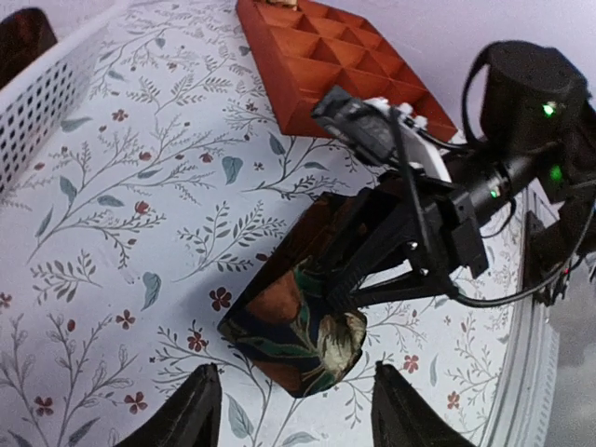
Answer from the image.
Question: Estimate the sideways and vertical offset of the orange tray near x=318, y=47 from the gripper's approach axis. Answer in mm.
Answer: Right: 31 mm, then up: 134 mm.

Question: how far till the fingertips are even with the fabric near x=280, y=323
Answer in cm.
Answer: Around 6.2 cm.

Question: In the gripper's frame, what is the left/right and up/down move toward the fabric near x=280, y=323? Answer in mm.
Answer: Left: 8 mm, then down: 35 mm.

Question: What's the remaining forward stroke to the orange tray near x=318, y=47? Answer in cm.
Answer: Around 41.7 cm.

